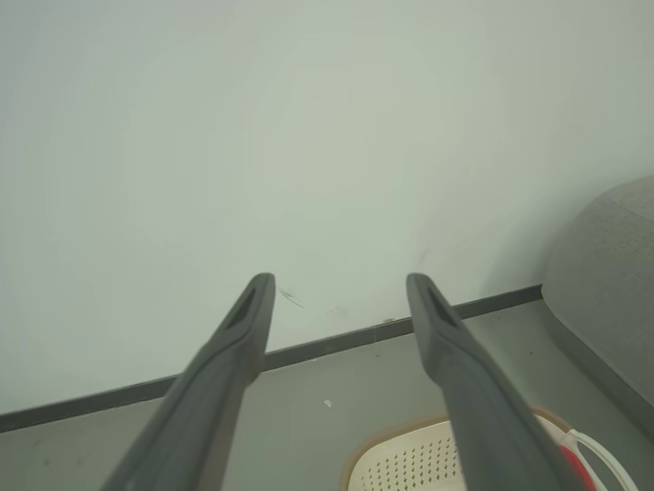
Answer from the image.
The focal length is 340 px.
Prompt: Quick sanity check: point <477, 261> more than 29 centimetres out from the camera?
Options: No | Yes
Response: Yes

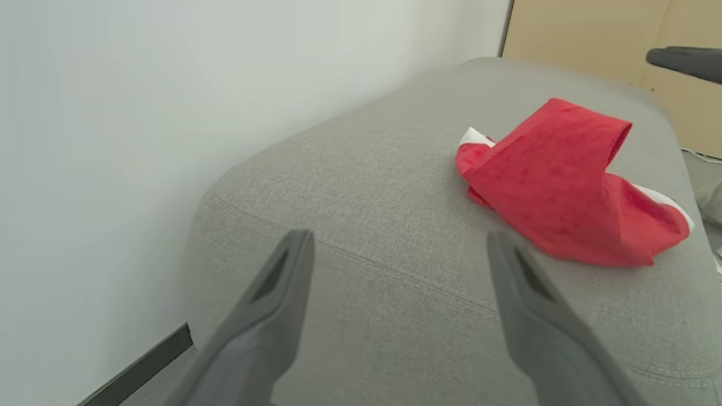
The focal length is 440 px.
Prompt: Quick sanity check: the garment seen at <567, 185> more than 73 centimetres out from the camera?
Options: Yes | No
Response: No

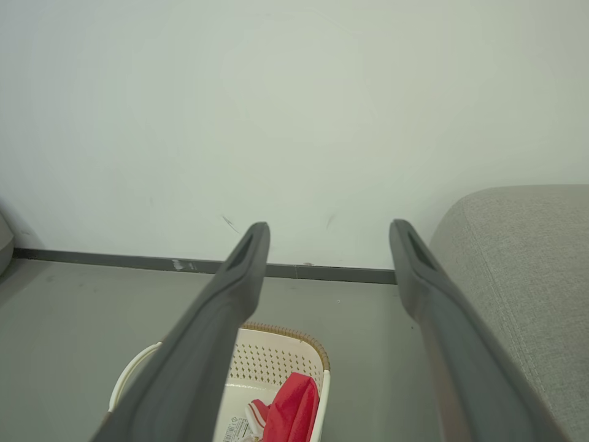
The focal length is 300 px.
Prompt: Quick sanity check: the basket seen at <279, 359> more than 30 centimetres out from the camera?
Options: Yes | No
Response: Yes

